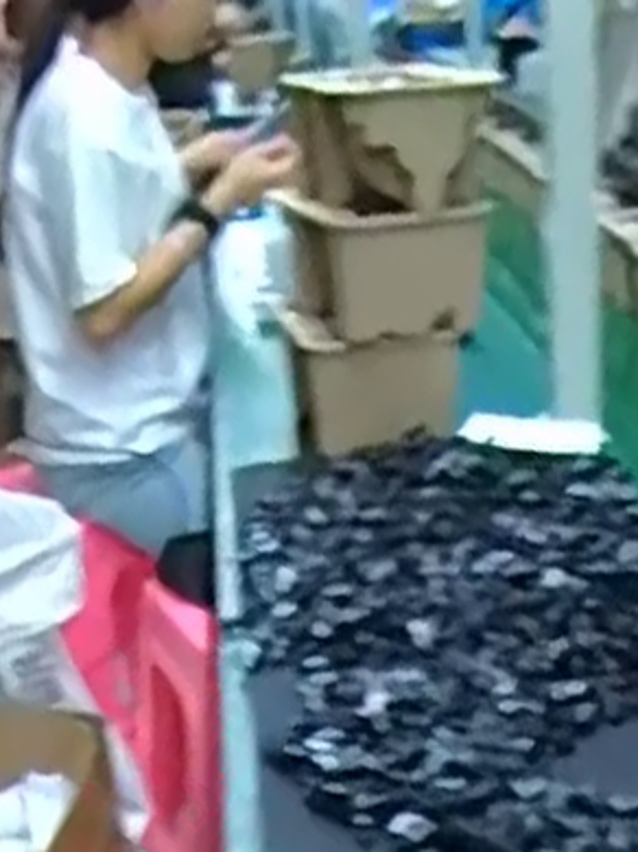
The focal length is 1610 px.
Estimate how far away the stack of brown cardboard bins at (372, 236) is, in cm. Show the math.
Edges: (391, 64), (367, 446)
Actual span: about 33.8 cm
Apparent span = sqrt((391 - 367)^2 + (446 - 64)^2) = 383 px
Depth = focal length * actual span / apparent span = 1610 * 33.8 / 383 = 142.1 cm
